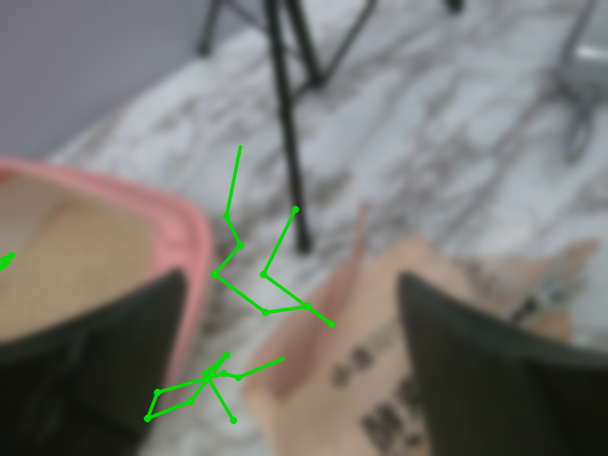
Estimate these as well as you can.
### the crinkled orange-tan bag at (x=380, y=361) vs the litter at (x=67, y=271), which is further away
litter

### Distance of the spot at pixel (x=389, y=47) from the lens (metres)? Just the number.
0.520

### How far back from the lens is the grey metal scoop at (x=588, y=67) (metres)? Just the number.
0.437

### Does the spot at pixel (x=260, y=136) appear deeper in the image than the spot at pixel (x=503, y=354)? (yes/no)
Yes.

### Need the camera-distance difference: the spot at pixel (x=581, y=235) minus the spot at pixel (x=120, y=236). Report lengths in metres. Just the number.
-0.118

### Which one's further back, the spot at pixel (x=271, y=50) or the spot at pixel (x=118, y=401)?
spot at pixel (x=271, y=50)

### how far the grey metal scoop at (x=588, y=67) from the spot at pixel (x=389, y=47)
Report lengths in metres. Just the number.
0.241

